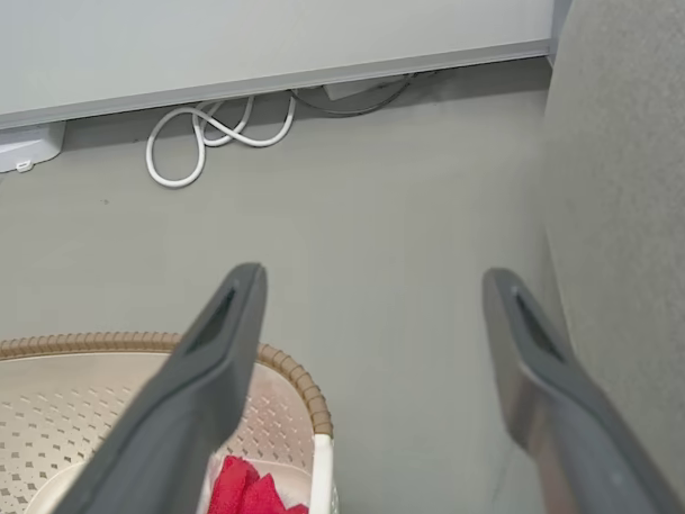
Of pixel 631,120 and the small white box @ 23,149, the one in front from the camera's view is pixel 631,120.
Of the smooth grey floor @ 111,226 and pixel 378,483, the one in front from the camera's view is pixel 378,483.
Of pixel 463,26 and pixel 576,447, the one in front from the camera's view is pixel 576,447.
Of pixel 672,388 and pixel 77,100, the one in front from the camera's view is pixel 672,388.
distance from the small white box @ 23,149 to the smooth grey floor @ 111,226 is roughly 21.6 centimeters
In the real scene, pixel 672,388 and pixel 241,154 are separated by 60.3 centimeters, point to point.
